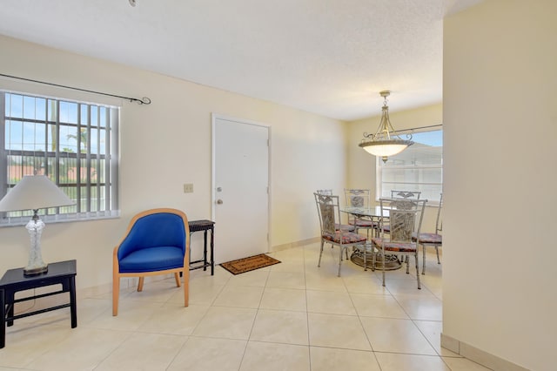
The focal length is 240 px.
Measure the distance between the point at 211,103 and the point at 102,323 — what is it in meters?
2.65

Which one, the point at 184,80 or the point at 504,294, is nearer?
the point at 504,294

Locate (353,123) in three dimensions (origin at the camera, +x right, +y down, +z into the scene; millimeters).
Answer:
(1601, -1323, 5156)

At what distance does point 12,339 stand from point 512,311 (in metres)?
3.39

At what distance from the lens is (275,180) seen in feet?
13.2

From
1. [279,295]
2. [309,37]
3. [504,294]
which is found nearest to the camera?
[504,294]

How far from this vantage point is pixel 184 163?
3059 millimetres

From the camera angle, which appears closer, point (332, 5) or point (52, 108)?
point (332, 5)

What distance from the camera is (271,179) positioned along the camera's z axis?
3.97 meters

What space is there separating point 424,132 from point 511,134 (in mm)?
2986

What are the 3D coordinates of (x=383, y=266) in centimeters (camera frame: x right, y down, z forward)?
(117, 91, 271)

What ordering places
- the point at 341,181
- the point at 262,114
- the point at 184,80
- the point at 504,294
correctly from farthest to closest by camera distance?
the point at 341,181 → the point at 262,114 → the point at 184,80 → the point at 504,294

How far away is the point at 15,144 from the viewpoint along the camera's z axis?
2.12 m

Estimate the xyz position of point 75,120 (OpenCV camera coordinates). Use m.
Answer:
(-2.00, -0.64, 2.38)

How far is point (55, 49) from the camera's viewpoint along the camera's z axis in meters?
2.28

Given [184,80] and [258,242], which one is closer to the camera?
[184,80]

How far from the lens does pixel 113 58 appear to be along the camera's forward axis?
8.16 ft

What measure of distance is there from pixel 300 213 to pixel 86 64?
350 centimetres

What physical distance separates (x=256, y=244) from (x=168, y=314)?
1803 millimetres

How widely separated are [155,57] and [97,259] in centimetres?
214

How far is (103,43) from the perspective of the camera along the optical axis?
219cm

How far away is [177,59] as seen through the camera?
8.20ft

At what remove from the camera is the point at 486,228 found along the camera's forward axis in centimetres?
155
